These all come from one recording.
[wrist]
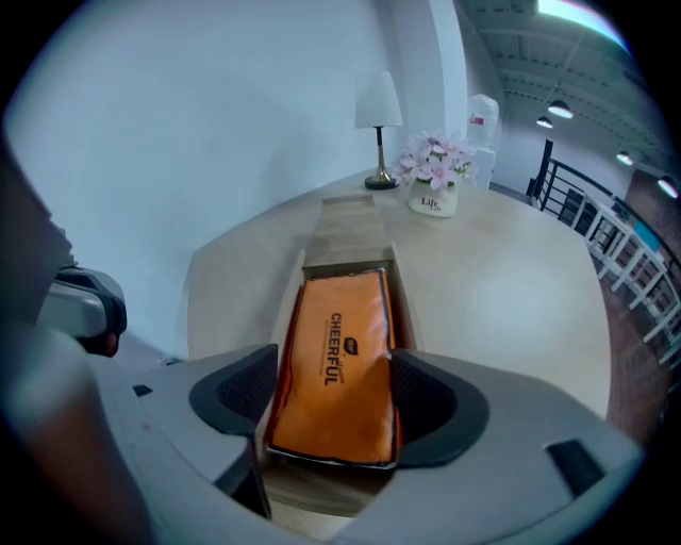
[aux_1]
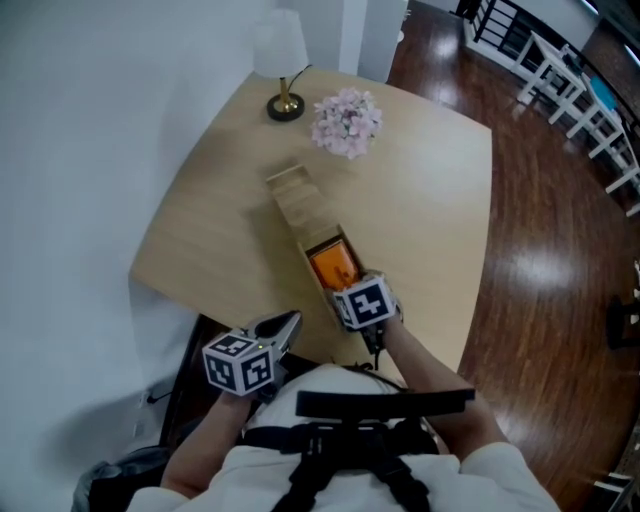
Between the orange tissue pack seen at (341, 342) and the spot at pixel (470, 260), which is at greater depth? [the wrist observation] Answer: The spot at pixel (470, 260).
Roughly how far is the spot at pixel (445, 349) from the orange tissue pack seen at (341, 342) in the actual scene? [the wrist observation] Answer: Around 13.8 cm.
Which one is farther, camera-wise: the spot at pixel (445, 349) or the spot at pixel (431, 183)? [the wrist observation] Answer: The spot at pixel (431, 183).
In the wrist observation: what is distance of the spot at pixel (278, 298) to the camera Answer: Around 25.5 cm.
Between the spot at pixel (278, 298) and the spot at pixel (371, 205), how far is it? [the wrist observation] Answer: Around 23.5 cm.
